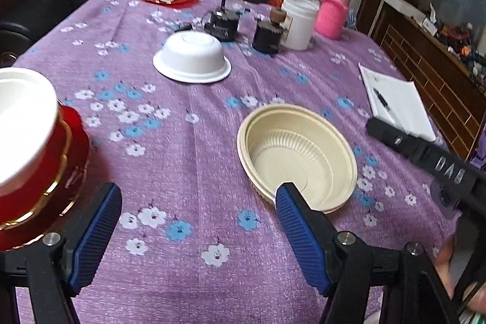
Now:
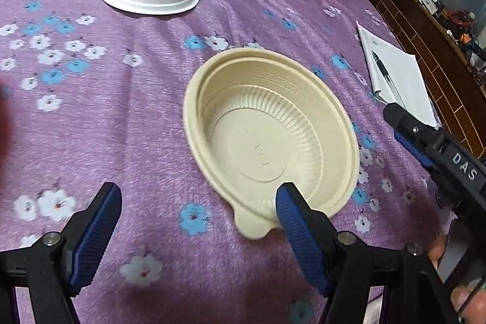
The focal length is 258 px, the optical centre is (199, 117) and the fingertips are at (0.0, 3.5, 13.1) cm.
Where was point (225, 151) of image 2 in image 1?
[264, 175]
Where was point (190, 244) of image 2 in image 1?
[246, 236]
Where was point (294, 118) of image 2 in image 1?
[310, 150]
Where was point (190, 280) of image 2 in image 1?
[248, 260]
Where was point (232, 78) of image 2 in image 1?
[264, 126]
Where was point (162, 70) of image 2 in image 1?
[214, 124]
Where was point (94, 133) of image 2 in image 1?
[174, 169]
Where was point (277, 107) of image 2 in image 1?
[297, 143]
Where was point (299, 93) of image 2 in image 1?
[312, 131]
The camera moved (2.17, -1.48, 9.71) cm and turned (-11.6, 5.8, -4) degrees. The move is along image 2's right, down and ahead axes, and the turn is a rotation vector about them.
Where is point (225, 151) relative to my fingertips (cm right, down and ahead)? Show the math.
Match in image 1: (264, 175)
Lens distortion: too large to triangulate
Depth by eye ≈ 20.2 cm
Right of the camera = (x - centre x) * depth / focal length = (225 - 199) * 20.2 / 258 = 2.0 cm
Down from the camera = (y - centre y) * depth / focal length = (151 - 117) * 20.2 / 258 = 2.7 cm
Offset = (right, down, depth) - fingertips = (2.0, 2.7, 20.2) - (0.0, 3.5, 13.1) = (2.0, -0.8, 7.1) cm
If I closed now, would that point be between the fingertips? no
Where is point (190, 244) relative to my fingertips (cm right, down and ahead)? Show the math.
Match in image 1: (246, 236)
Lens distortion: noticeable, but triangulation still works here
With the camera's turn undone = (246, 236) rotated by (11.6, -5.8, 4) degrees = (211, 178)
Disparity in y = 178 - 244 = -66 px
Pixels from centre = 178 - 117 = 61 px
Depth = (focal length * move down - pixels from centre * move ahead) / disparity = (258 * (-1.48) - 61 * 9.71) / (-66) = (-381.84 - 592.31) / (-66) = -974.15 / (-66) = 14.8 cm
Right of the camera ≈ -0.6 cm
Down from the camera ≈ 8.0 cm
Offset = (right, down, depth) - fingertips = (-0.6, 8.0, 14.8) - (0.0, 3.5, 13.1) = (-0.6, 4.5, 1.7) cm
If I closed now, would that point be between the fingertips? no
